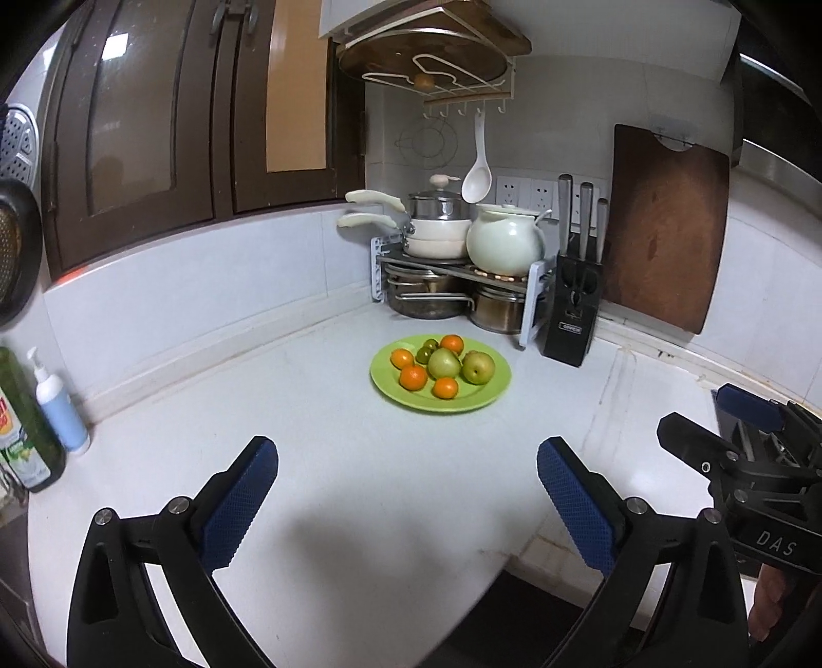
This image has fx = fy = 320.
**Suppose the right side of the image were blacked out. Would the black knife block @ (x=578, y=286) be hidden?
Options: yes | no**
yes

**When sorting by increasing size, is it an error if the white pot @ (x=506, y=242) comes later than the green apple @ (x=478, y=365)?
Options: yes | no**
no

